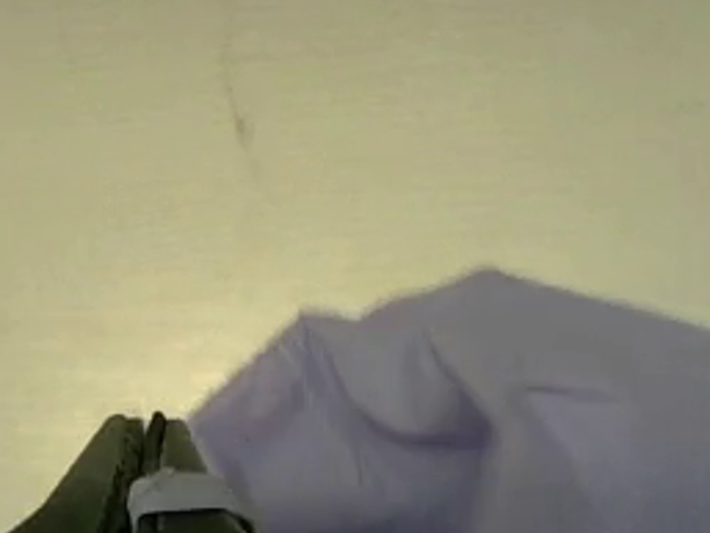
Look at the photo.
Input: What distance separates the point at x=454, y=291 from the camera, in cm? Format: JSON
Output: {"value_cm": 23.8}
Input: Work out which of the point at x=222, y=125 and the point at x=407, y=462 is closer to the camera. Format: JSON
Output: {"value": "point at x=407, y=462"}
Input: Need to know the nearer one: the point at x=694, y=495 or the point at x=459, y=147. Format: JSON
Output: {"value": "point at x=694, y=495"}
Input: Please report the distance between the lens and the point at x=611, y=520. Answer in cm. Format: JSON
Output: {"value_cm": 21.0}
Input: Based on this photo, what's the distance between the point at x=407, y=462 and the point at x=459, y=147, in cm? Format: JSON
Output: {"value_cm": 8.4}
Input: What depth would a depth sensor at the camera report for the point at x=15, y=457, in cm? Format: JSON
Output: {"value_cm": 25.0}
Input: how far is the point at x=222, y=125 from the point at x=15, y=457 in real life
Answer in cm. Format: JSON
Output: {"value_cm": 9.6}
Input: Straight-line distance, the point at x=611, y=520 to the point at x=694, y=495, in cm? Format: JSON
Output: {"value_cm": 1.6}
